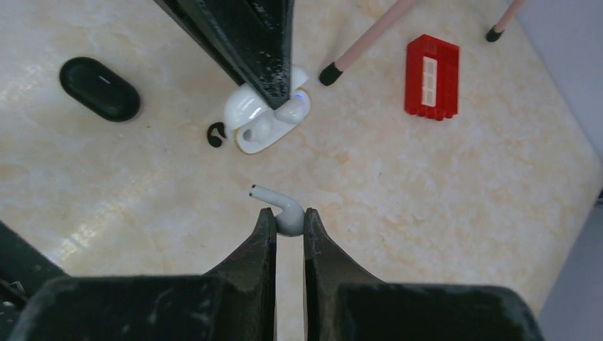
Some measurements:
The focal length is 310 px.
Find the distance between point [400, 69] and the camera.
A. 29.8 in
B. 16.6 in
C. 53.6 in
B.

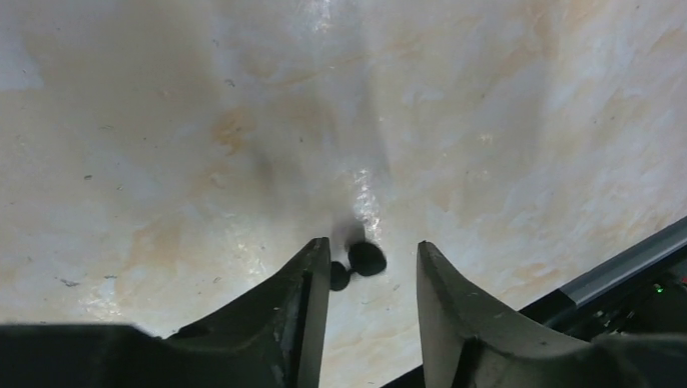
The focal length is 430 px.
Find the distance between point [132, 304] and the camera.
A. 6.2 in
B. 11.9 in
A.

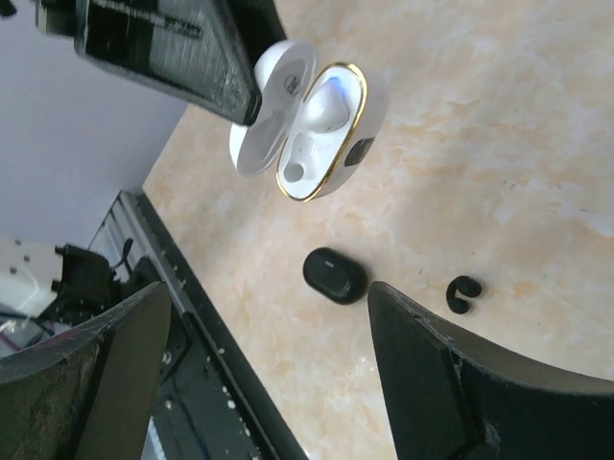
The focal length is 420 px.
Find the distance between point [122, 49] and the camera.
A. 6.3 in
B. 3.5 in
A.

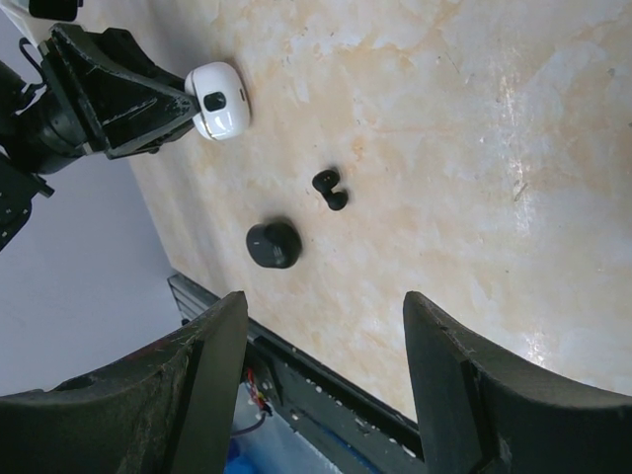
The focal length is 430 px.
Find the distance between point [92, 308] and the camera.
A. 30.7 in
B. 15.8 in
A.

